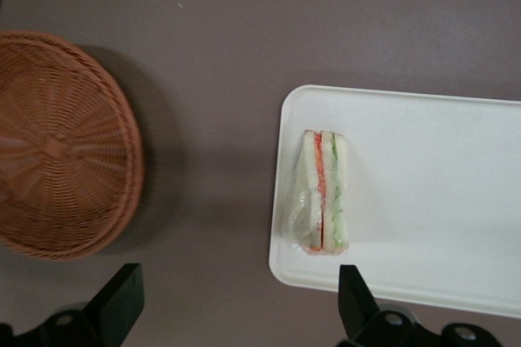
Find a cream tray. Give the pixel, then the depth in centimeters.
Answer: (447, 200), 40.4 cm
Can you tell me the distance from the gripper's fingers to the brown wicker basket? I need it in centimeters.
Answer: 41.2 cm
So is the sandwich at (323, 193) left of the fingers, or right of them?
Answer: right
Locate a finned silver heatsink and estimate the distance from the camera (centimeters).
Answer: not visible
